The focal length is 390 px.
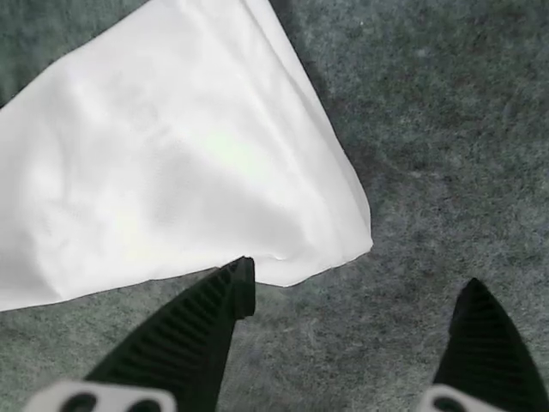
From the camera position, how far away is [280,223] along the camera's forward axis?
0.200 m

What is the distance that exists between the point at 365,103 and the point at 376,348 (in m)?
0.149

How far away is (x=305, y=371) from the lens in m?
0.247

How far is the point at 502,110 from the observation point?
0.177 meters

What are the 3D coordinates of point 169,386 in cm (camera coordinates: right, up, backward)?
(-2.0, -3.7, -7.9)

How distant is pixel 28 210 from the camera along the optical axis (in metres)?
0.202

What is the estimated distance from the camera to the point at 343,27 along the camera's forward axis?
0.164 m

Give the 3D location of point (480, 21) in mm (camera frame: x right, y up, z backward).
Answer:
(88, 75, -162)

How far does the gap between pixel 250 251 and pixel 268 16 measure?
0.368 ft

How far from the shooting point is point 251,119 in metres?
0.178

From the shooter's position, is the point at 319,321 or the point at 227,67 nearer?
the point at 227,67

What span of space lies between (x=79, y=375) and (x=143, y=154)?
164mm

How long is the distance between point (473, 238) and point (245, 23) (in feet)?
0.508

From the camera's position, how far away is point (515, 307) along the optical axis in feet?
0.731

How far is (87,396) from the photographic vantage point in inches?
2.79

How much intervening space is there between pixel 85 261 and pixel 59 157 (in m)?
0.059

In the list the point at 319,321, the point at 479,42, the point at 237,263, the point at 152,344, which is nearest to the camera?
the point at 152,344

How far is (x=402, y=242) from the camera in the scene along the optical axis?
0.207 metres

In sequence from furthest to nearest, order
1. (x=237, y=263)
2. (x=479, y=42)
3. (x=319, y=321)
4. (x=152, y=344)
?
1. (x=319, y=321)
2. (x=479, y=42)
3. (x=237, y=263)
4. (x=152, y=344)

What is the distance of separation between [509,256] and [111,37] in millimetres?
223

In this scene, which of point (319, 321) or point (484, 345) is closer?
point (484, 345)

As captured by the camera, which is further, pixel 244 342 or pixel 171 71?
pixel 244 342

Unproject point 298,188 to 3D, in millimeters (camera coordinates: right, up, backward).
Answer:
(14, 7, -191)
